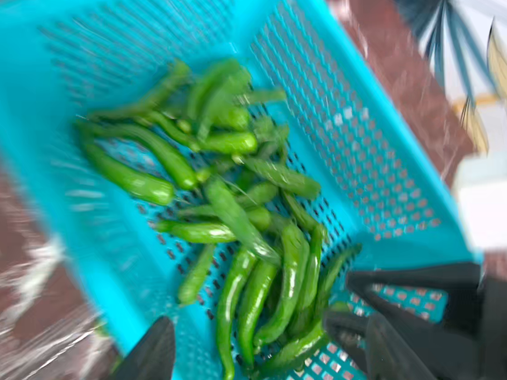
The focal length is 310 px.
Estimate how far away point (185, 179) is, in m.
0.28
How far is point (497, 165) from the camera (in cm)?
12.3
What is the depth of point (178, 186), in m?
0.29
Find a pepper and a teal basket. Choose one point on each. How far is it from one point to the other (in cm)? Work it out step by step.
Pepper: pixel (176, 78), depth ≈ 30.2 cm
Teal basket: pixel (54, 50), depth ≈ 20.9 cm
Difference in the image plane ≈ 5.5 cm
Depth difference = 30.2 - 20.9 = 9.3 cm
Total distance = sqrt(difference in the image plane^2 + depth difference^2) = sqrt(5.5^2 + 9.3^2) = 10.8 cm
